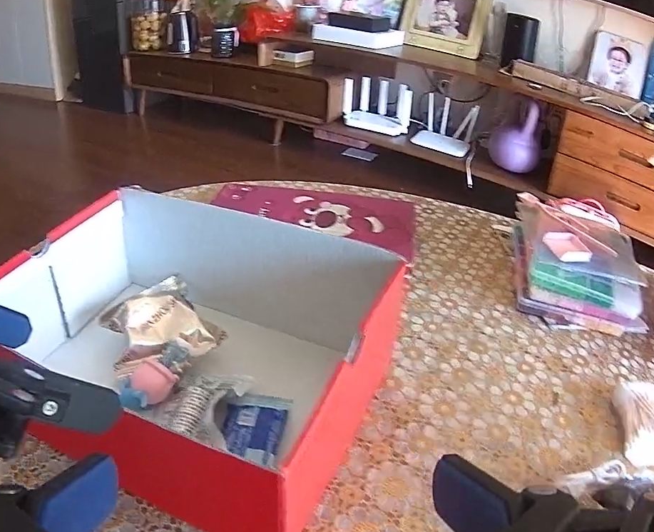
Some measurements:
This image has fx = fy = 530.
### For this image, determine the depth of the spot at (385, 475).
I'd say 35.9 centimetres.

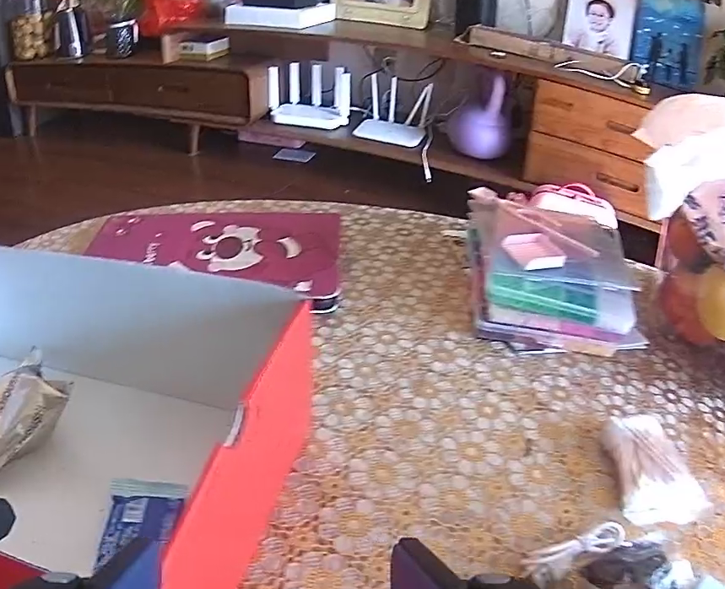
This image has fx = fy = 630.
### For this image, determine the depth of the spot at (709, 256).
I'd say 49.4 centimetres.

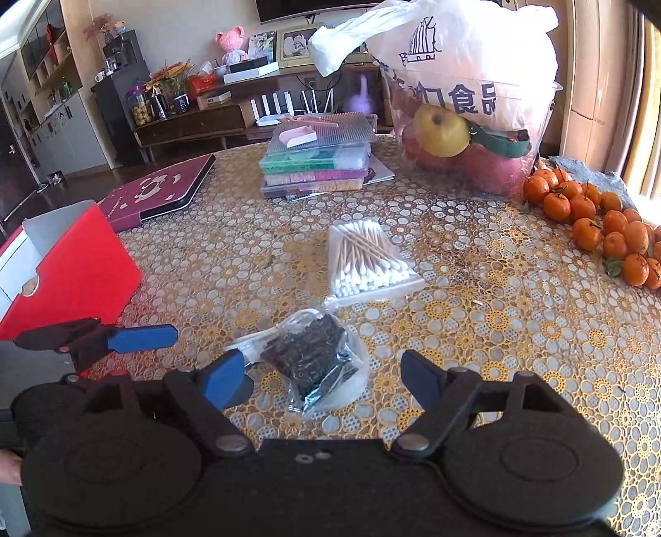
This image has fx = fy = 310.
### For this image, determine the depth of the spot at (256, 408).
I'd say 19.5 centimetres.

